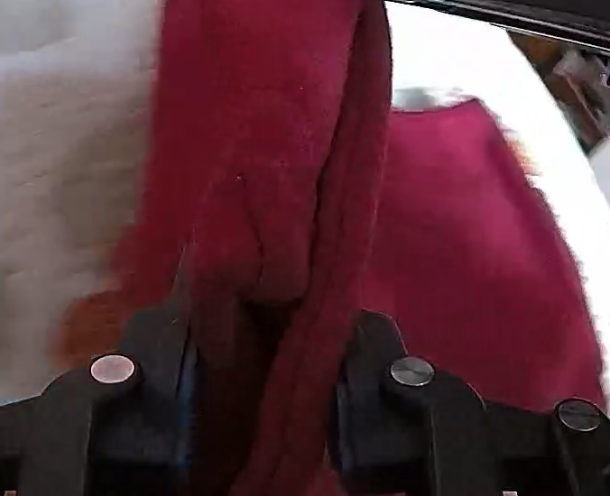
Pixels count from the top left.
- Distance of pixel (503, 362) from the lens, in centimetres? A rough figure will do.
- 25 centimeters
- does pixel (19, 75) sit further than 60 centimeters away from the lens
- no
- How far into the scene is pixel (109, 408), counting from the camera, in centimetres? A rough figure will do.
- 7 centimeters
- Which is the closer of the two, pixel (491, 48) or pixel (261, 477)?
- pixel (261, 477)
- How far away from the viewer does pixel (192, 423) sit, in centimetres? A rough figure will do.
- 8 centimeters
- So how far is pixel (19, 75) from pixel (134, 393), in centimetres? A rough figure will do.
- 22 centimeters
